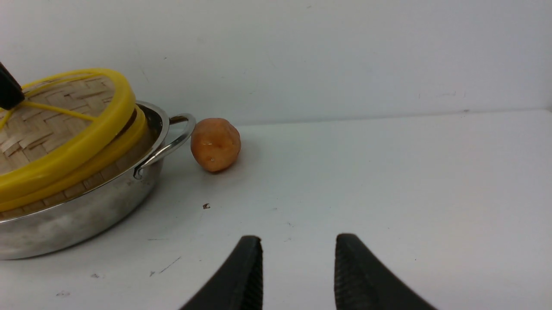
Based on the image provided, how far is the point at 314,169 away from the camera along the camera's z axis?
46.3 centimetres

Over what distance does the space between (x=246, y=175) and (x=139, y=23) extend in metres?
0.252

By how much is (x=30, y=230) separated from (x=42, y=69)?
0.331m

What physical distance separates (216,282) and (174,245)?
30.6 cm

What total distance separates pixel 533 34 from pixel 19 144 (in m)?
0.579

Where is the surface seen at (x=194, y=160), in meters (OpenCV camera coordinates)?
(-0.117, -0.002, 0.509)

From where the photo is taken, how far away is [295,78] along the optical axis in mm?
543

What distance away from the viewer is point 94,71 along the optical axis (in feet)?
1.484

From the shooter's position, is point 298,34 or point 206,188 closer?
point 206,188

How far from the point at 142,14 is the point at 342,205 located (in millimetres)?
359

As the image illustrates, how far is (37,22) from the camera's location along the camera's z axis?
53.4cm

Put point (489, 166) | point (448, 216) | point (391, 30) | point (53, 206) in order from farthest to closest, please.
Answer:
point (391, 30), point (489, 166), point (448, 216), point (53, 206)

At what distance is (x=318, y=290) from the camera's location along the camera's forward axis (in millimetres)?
313

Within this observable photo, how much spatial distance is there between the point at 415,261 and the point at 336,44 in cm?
30.1

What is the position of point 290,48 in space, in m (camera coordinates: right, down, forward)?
(0.009, -0.150, 0.519)

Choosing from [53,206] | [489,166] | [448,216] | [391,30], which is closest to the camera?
[53,206]

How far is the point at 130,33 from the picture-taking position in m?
0.529

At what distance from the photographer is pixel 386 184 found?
42.3cm

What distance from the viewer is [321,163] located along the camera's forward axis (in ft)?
1.550

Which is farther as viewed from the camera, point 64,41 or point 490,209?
point 64,41

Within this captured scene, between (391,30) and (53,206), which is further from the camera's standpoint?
(391,30)

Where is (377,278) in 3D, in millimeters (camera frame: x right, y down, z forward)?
(21, 26, 87)

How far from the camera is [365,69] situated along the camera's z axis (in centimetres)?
52.5
